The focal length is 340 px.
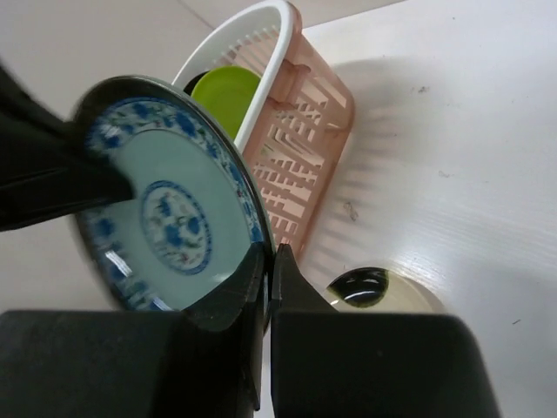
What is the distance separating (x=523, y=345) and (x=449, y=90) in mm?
265

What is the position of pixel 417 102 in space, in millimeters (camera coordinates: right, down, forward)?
(156, -124, 404)

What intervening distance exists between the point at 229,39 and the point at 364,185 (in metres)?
0.299

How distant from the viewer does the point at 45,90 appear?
0.668m

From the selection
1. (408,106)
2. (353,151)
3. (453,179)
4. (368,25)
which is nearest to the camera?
(453,179)

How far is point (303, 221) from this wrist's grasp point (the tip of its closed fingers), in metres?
0.286

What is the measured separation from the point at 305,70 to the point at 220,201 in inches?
8.97

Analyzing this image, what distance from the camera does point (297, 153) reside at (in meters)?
0.397

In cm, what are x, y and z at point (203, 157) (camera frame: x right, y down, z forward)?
(-3.9, -2.3, 15.9)

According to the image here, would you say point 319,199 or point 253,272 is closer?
point 253,272

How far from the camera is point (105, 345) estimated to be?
0.102ft

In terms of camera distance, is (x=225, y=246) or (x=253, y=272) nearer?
(x=253, y=272)

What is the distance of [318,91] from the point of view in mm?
399

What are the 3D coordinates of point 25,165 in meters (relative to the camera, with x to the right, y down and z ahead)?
(-0.140, -0.022, 0.181)

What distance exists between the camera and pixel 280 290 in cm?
9.0

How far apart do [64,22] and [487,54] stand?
743mm

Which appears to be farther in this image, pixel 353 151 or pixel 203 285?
pixel 353 151

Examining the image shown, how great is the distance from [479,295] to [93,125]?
0.310 meters

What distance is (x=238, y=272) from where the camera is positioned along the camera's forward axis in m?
0.105

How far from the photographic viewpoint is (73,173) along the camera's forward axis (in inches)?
7.28

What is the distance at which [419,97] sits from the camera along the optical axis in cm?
40.3

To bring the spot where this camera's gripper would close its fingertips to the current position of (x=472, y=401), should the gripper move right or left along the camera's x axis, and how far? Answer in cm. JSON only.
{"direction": "right", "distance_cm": 2.1}

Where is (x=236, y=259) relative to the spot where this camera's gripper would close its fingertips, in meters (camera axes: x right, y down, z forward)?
(-0.018, 0.007, 0.017)

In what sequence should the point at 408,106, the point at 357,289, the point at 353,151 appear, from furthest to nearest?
the point at 353,151
the point at 408,106
the point at 357,289

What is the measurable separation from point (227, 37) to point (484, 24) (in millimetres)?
336

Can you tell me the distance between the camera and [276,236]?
0.405m

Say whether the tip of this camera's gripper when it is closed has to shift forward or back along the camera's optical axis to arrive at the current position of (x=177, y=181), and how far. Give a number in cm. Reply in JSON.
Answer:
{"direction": "forward", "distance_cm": 2.5}
